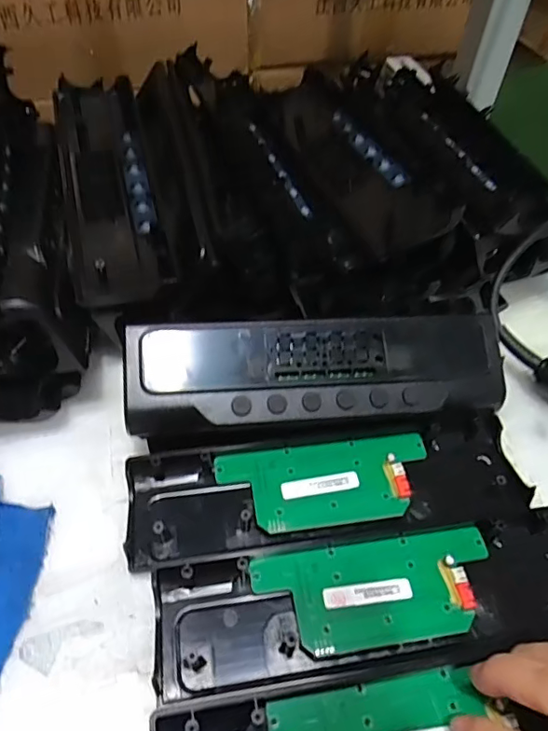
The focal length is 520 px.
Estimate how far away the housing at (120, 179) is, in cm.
41.3
